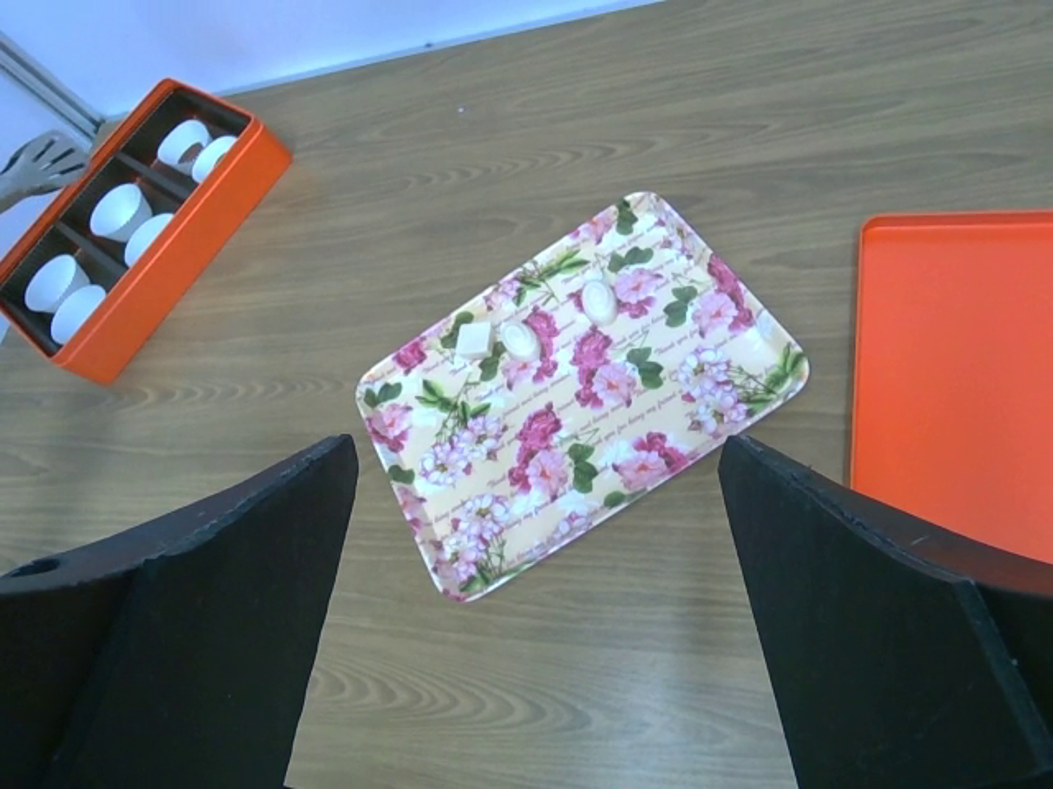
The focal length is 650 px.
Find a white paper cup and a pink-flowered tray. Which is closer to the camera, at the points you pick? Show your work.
White paper cup: at (60, 275), depth ~ 69.9 cm
Pink-flowered tray: at (510, 456), depth ~ 47.8 cm
Depths: 47.8 < 69.9
Answer: pink-flowered tray
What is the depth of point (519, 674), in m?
0.422
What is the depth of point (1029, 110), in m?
0.454
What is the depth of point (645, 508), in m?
0.436
